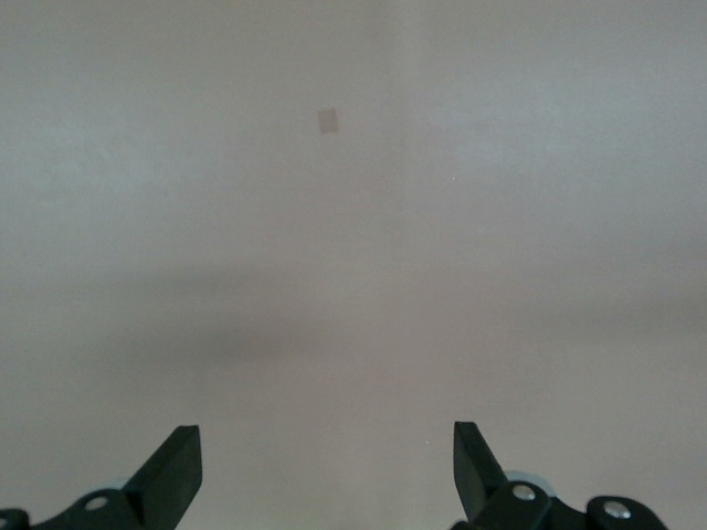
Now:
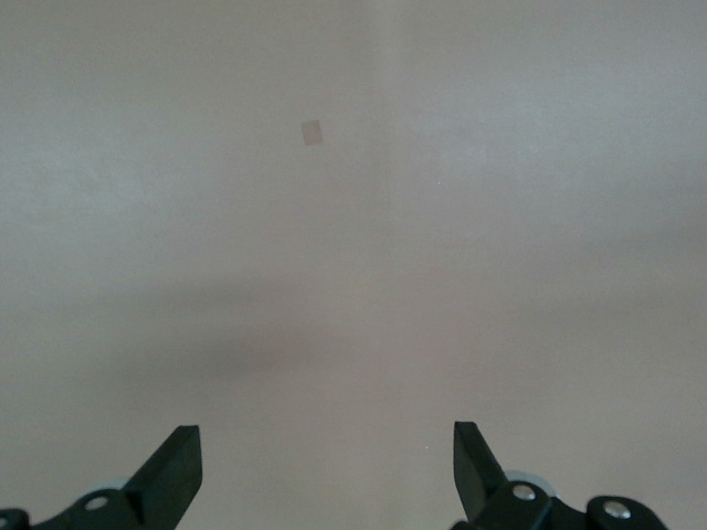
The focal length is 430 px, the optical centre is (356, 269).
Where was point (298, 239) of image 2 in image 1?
[309, 228]
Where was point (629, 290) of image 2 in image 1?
[638, 295]
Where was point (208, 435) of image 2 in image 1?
[208, 426]
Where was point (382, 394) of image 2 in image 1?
[386, 388]
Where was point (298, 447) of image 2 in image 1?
[298, 438]
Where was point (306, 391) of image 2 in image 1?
[309, 382]
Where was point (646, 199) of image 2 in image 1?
[661, 204]
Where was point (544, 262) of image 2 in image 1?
[554, 263]
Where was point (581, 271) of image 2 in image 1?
[591, 273]
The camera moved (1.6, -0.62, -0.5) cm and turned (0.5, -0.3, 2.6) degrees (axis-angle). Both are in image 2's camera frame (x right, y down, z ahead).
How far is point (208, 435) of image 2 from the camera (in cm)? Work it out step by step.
In image 1: (208, 426)
Lens distortion: small
With the camera's turn undone = (208, 426) rotated by (-0.5, 0.3, -2.6) degrees = (217, 437)
Parallax in x = 217 - 208 = 9 px, too small to triangulate
Depth by eye ≈ 62.2 cm
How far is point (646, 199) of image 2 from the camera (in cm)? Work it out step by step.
In image 1: (661, 204)
Lens distortion: small
With the camera's turn undone = (661, 204) rotated by (-0.5, 0.3, -2.6) degrees = (661, 194)
Parallax in x = 661 - 646 = 15 px
Pixels from centre = 661 - 356 = 305 px
Depth = (focal length × move right - pixels from centre × move ahead) / parallax = (430 × 1.6 - 305 × (-0.5)) / 15 = (688 - (-152.5)) / 15 = 840.5 / 15 = 56.0 cm
